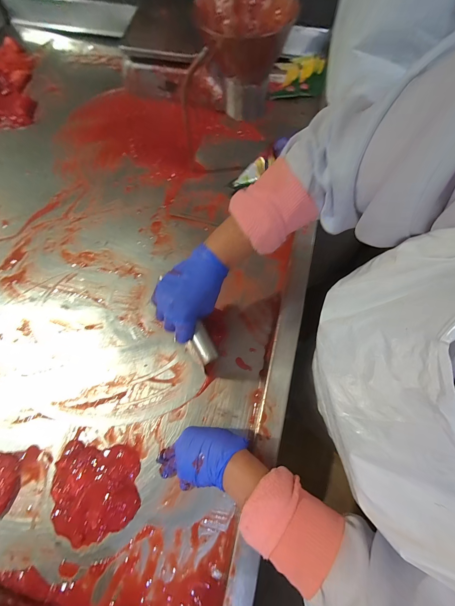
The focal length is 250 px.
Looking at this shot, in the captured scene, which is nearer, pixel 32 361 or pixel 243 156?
pixel 32 361

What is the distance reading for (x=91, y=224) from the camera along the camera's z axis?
59.1cm

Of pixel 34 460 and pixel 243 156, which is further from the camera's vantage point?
pixel 243 156

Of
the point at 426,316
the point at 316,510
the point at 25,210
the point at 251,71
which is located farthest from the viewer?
the point at 25,210

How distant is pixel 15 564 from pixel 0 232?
0.621 meters

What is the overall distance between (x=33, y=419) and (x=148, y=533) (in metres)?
0.278

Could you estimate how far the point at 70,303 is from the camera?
20.22 inches

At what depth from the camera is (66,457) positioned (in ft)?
1.307

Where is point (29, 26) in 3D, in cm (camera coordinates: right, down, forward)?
(-60.8, -83.9, 87.8)

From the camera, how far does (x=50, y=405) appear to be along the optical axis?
1.449 feet

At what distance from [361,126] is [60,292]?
56.3 centimetres

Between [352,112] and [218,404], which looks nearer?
[352,112]

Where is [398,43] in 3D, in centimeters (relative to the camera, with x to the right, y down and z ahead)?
(28.8, -42.9, 46.5)

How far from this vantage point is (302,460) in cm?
50.1

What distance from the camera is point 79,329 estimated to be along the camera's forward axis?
0.487 metres

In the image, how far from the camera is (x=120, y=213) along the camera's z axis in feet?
1.972

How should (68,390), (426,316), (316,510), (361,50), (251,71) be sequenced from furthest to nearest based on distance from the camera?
(361,50) → (68,390) → (251,71) → (316,510) → (426,316)

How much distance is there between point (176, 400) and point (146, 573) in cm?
24.5

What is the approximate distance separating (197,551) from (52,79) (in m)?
1.193

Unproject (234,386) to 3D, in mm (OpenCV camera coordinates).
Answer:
(13, 153, 434)

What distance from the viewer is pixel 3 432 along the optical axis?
0.425 m

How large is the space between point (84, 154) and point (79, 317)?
447mm

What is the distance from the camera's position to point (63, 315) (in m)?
0.502
